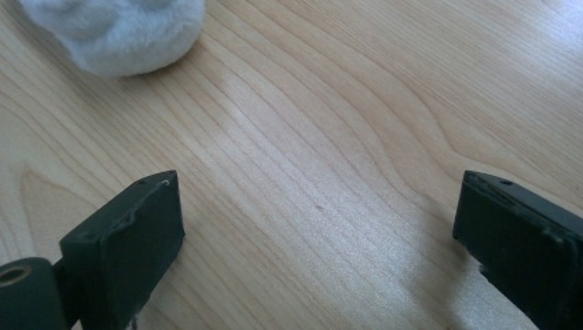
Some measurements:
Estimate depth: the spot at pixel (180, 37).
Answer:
~11.5 centimetres
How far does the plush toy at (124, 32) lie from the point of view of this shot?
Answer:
~10.0 centimetres
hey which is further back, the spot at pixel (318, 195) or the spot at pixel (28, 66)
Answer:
the spot at pixel (28, 66)
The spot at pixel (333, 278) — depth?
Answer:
~9.4 centimetres
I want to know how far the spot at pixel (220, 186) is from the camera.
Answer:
~10.8 centimetres
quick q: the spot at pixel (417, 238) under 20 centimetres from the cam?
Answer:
yes
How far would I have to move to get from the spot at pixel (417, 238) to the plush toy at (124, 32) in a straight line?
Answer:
~12.1 centimetres
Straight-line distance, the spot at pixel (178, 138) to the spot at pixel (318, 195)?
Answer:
~5.9 centimetres
